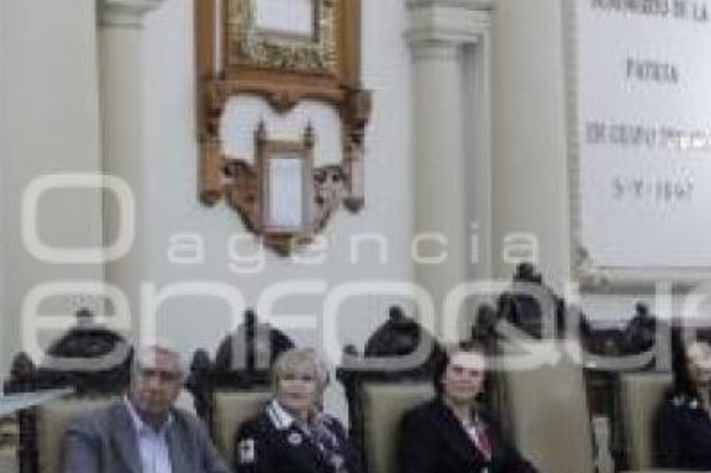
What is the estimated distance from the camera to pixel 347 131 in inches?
307

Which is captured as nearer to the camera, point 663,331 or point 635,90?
point 663,331

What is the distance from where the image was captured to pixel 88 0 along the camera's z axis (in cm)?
652

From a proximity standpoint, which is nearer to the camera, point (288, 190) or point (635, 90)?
point (288, 190)

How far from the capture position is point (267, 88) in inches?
294

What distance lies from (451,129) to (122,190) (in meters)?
1.83

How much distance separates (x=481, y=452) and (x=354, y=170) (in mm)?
2047

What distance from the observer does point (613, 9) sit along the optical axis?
8930 mm

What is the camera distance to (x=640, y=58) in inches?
356

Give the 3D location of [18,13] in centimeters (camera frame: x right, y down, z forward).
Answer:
(-117, -78, 637)

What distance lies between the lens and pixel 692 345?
706 cm

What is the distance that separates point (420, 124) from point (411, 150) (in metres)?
0.12

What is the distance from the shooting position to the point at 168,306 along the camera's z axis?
7.12m

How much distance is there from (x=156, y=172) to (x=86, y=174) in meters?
0.65

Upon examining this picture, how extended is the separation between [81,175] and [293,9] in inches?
59.1

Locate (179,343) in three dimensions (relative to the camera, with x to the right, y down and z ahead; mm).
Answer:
(-678, 414, 7123)

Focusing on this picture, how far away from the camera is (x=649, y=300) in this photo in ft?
29.5

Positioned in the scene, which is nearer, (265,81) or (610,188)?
(265,81)

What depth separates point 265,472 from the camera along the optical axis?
218 inches

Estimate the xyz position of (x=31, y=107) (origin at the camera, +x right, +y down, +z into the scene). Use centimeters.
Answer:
(-112, -45, 637)

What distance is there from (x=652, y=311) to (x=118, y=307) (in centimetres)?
318
